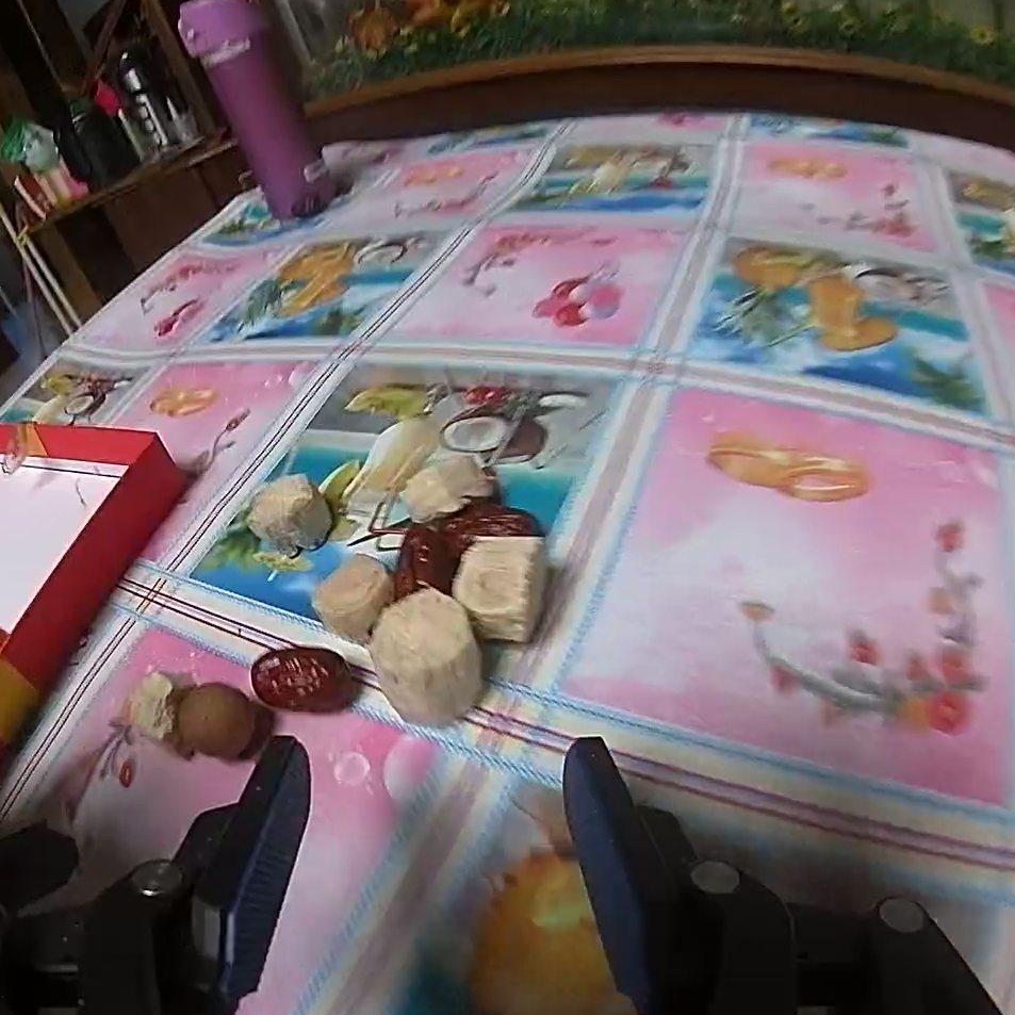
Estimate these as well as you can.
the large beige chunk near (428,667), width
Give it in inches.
1.0 inches

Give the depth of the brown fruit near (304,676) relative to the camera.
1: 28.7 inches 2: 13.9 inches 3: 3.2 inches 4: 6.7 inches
4

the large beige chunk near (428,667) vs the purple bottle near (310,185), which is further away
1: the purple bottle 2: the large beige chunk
1

